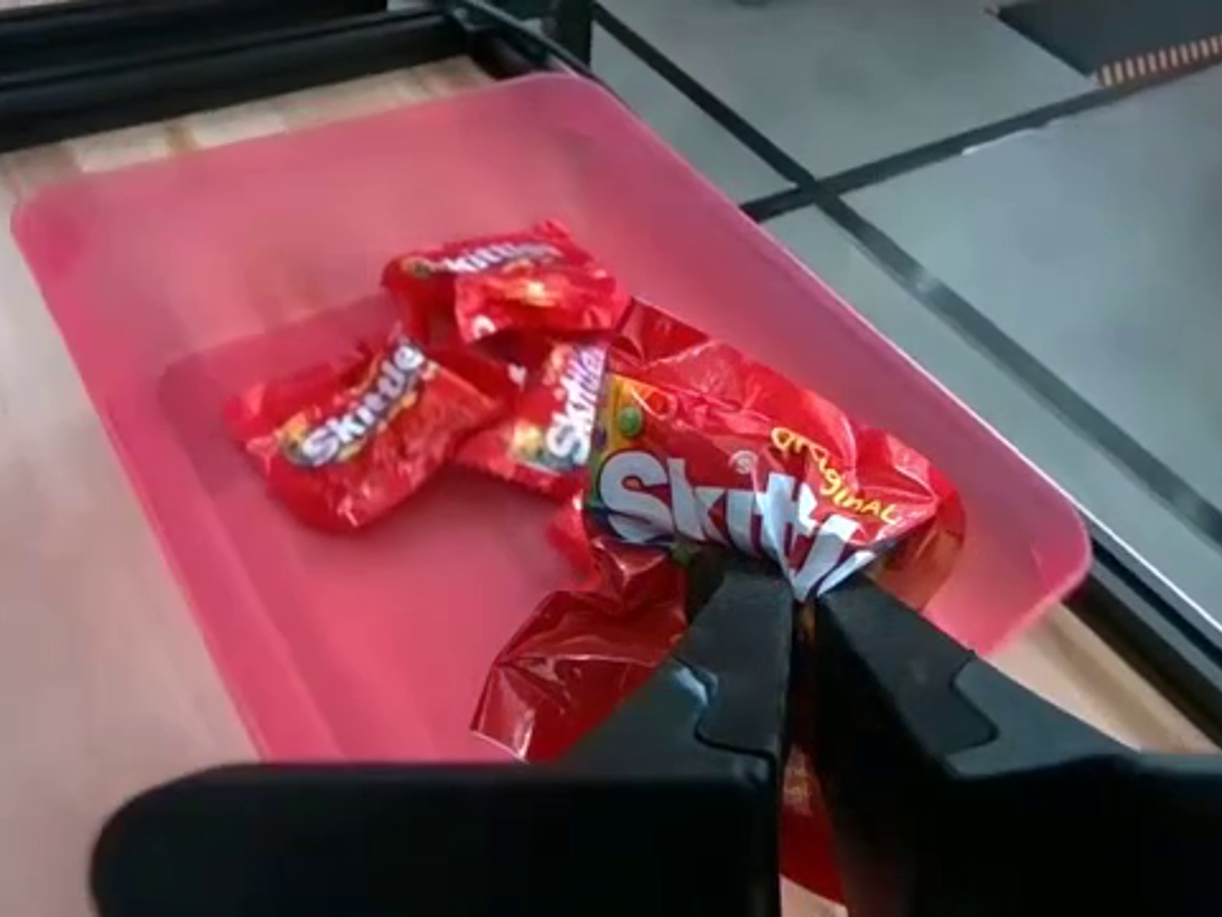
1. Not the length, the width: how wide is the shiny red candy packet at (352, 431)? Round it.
0.08 m
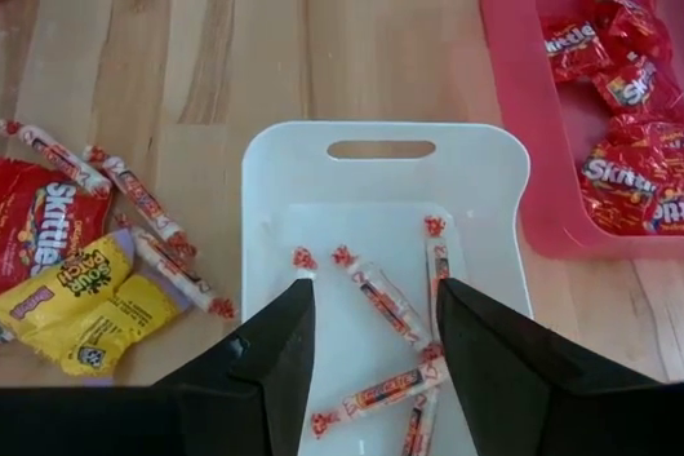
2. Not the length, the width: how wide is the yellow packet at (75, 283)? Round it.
0.03 m
